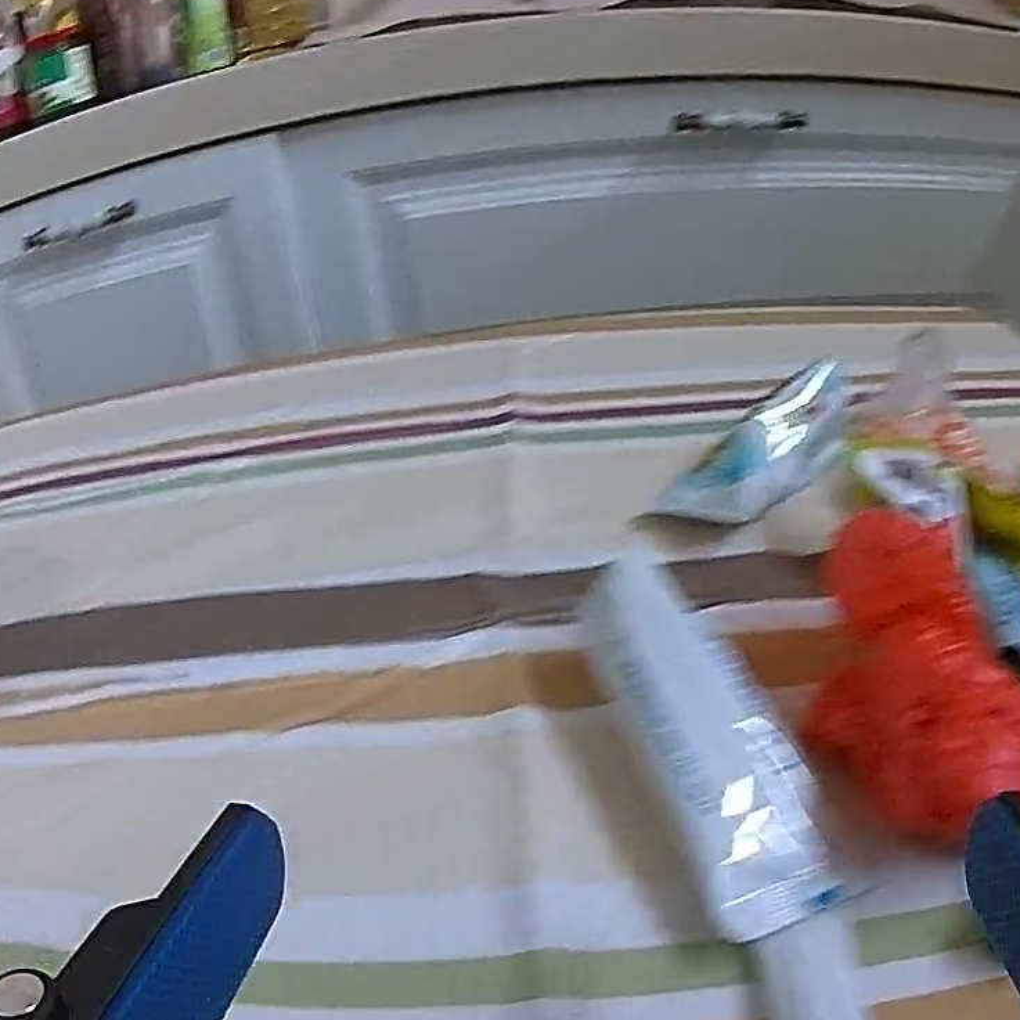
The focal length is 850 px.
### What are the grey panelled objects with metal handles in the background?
Drawers or cabinet fronts

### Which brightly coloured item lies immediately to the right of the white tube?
A crumpled red-orange item

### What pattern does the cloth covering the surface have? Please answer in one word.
Striped

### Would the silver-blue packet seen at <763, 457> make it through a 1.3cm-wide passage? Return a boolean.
false

